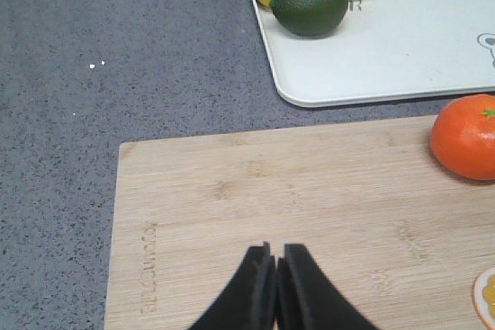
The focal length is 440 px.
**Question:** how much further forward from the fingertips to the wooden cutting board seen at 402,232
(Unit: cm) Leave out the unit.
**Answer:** 19.5

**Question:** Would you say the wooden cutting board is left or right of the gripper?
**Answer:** right

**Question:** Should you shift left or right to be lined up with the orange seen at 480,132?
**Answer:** right

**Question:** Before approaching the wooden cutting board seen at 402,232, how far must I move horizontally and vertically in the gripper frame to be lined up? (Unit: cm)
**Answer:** right: 9.7, then down: 8.5

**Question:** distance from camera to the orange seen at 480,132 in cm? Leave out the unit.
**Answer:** 33.8

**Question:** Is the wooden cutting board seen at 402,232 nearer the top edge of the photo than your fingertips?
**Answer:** yes

